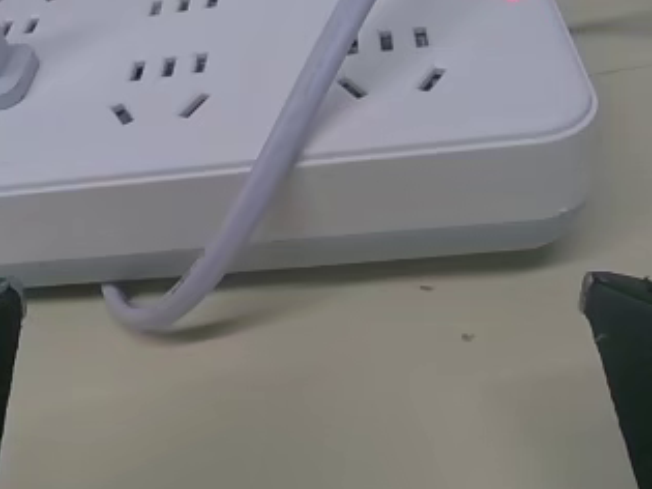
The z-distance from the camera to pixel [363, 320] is 6.3 inches.
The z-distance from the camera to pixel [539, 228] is 6.3 inches.
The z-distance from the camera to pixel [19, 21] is 7.7 inches.
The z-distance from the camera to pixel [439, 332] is 6.1 inches.
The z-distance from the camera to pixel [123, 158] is 6.0 inches.
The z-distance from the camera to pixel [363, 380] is 5.9 inches.
